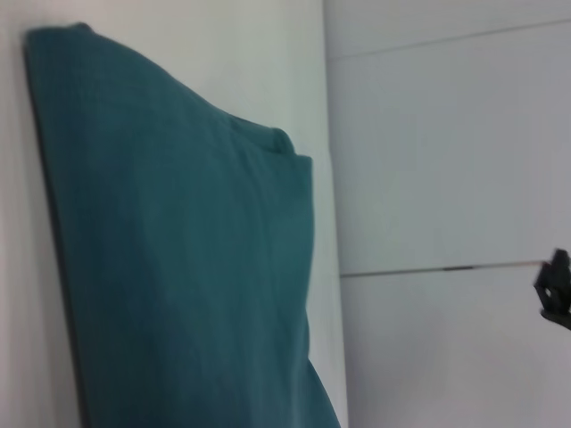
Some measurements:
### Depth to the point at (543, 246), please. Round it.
approximately 79 centimeters

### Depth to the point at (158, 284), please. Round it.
approximately 18 centimeters

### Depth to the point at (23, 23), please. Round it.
approximately 17 centimeters

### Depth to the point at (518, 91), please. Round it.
approximately 85 centimeters

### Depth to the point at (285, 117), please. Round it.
approximately 55 centimeters

